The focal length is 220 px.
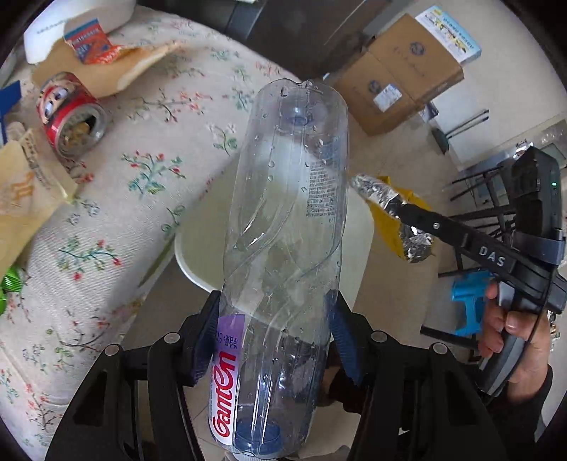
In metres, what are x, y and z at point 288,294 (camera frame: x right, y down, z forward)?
(0.005, 0.023, 0.090)

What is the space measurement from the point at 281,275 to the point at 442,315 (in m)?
1.346

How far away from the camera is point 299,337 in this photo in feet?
0.285

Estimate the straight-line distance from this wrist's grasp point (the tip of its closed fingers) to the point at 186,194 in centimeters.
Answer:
10.8

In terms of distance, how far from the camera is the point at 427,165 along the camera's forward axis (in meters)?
1.366

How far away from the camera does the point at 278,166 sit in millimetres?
104

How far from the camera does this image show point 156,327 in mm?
359

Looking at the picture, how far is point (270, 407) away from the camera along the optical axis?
2.97 inches

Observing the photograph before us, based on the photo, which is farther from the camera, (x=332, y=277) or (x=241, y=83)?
(x=241, y=83)

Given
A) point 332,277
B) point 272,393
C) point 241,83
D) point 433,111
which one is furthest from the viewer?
point 433,111

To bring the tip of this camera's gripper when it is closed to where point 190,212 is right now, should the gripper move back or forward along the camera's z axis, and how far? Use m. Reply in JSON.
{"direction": "forward", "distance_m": 0.046}

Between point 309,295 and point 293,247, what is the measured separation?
0.073 ft

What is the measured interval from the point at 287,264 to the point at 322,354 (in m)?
0.046

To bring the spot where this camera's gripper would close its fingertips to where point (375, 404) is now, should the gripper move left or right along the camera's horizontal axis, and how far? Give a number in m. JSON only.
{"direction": "right", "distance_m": 0.028}

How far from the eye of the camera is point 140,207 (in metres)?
0.142

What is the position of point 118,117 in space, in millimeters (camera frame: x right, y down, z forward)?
(-155, -118, 144)

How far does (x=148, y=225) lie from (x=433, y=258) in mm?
1290

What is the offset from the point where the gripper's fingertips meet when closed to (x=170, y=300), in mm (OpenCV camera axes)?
(-212, 87, 254)

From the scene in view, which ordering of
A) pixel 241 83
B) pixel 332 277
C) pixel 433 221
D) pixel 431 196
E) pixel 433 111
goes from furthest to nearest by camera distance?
pixel 433 111 > pixel 431 196 > pixel 241 83 > pixel 433 221 > pixel 332 277

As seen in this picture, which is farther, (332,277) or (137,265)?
(137,265)

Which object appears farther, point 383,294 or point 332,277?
point 383,294

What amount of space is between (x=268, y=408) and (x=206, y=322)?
0.048 metres

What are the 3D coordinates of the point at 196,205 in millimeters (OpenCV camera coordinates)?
(-71, -30, 181)

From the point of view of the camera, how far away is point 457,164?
6.411 feet

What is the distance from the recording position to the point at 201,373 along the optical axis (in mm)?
72

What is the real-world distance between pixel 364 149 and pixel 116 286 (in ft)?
3.481

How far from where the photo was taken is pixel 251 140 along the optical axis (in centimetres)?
11.3
